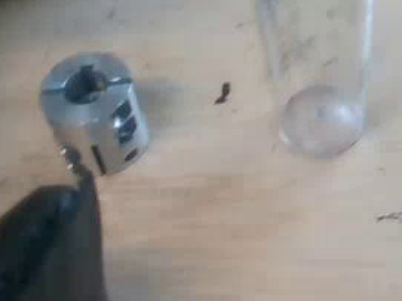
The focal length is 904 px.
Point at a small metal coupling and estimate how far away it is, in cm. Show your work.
Location: (95, 111)
Opposite edges: (74, 55), (114, 173)
Size in pixels = √((114 − 74)² + (173 − 55)²) = 125 px
True size ≈ 5.7 cm
Depth = focal length × true size / size in pixels = 904 × 5.7 / 125 = 41.2 cm
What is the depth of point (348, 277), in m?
0.381
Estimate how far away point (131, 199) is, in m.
0.411
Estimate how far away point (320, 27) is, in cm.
34.7
